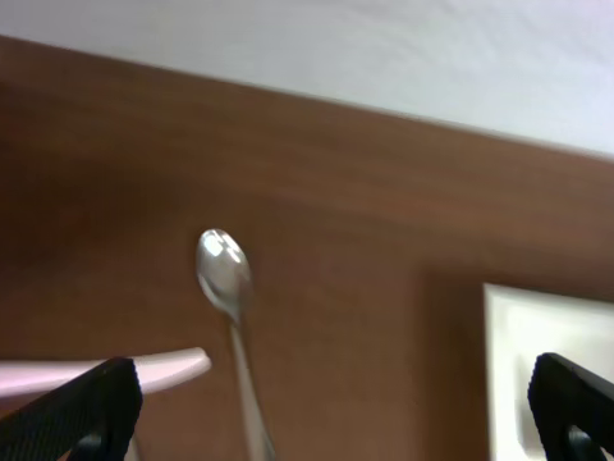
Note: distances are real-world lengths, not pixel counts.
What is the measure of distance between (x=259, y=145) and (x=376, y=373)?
0.26 m

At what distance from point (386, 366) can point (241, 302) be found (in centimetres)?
13.2

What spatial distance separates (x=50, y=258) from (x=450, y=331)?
0.35 meters

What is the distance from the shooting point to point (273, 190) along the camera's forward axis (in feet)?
1.39

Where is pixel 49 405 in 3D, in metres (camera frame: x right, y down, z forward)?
(-0.043, 0.029, 0.073)

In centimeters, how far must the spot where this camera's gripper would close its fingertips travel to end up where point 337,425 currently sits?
24.0

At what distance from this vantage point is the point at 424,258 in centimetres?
38.3

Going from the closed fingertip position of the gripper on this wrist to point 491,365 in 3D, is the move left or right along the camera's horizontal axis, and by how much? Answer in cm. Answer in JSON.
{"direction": "right", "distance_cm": 12.2}

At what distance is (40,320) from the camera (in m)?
0.35

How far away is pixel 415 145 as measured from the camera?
0.46m

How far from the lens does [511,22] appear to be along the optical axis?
14.77 inches

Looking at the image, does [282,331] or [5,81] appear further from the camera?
[5,81]

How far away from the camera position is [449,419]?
30.9 centimetres

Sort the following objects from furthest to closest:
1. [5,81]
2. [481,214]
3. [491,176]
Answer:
1. [5,81]
2. [491,176]
3. [481,214]

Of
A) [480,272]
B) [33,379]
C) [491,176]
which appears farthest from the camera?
[491,176]

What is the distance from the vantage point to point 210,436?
304 mm

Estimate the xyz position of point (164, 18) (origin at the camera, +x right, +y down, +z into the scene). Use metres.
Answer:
(-0.155, -0.232, 0.466)

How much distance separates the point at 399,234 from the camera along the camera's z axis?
39.6 centimetres

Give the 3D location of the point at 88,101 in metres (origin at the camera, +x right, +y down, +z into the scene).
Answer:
(-0.244, -0.145, 0.484)

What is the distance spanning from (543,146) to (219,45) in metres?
0.39

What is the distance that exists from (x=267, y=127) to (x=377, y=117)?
128mm

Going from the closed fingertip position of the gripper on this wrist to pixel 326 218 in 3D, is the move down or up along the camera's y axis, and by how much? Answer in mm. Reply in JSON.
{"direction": "up", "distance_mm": 46}

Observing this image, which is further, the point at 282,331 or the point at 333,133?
the point at 333,133

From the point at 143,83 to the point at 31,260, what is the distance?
0.24 metres

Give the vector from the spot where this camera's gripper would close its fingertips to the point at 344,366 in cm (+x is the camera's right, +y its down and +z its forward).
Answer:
(2.4, 7.5, 23.5)

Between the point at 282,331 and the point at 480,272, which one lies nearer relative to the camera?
the point at 282,331

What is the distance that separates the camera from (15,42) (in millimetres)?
535
